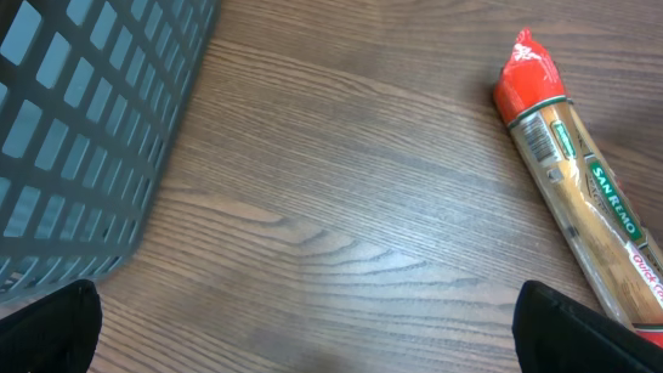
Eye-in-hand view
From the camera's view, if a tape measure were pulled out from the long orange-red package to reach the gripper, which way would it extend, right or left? Left.
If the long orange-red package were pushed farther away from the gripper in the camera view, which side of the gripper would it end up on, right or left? Right.
